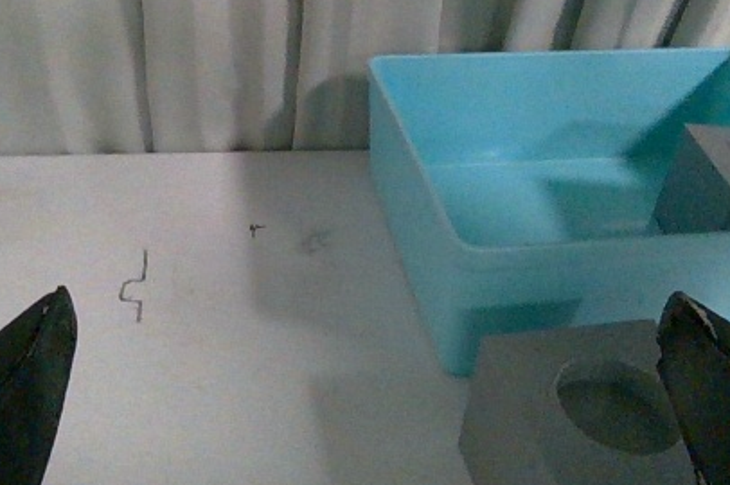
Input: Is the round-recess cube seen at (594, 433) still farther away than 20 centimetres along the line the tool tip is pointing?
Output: no
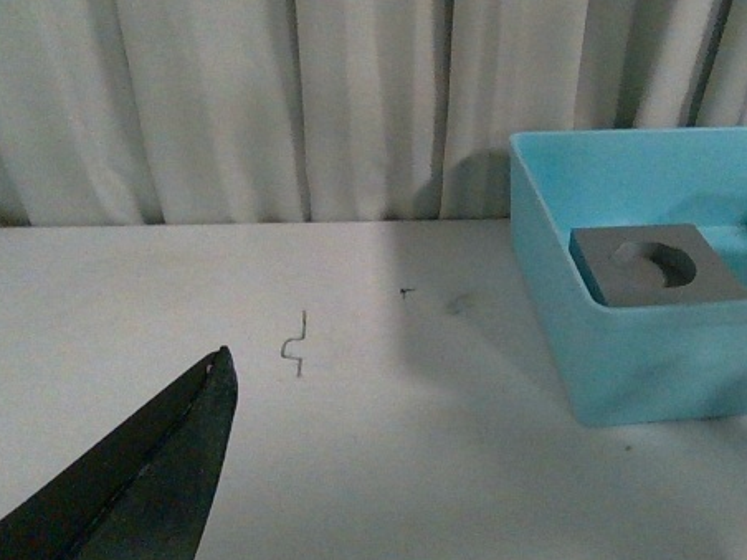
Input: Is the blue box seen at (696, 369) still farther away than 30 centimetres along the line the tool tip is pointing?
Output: no
